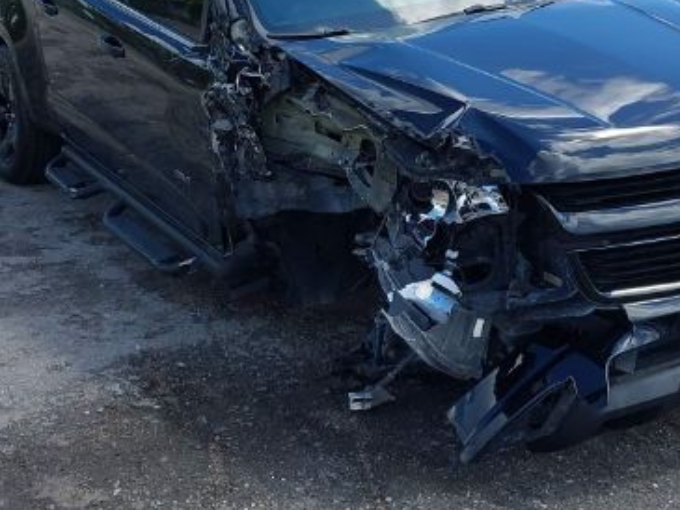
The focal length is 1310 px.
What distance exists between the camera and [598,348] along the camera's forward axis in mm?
3683

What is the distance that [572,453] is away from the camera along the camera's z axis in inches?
165

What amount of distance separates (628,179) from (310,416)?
140cm

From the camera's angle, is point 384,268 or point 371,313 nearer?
point 384,268

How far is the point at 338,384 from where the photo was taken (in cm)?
466

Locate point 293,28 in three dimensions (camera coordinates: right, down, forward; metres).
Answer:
(-0.17, -0.80, 4.59)

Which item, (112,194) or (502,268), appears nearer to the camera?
(502,268)

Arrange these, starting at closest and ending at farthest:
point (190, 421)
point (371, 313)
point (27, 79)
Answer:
point (190, 421) → point (371, 313) → point (27, 79)

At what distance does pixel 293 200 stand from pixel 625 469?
1.36m

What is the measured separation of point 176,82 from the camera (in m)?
4.96

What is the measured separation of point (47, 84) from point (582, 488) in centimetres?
374

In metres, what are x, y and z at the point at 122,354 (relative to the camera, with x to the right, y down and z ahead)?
(-0.82, 0.37, 4.97)

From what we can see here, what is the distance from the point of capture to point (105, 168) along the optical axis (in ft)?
19.8

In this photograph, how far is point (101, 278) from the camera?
5846 millimetres

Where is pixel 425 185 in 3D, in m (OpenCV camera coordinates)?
(0.25, -0.20, 3.80)

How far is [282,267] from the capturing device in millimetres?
4629

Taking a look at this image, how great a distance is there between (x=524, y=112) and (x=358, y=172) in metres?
0.60

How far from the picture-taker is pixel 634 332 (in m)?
3.69

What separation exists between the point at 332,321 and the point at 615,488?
162cm

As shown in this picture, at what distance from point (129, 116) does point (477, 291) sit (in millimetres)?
2284

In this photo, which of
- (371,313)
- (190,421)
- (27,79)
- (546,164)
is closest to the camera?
(546,164)

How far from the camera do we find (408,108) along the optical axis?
386cm
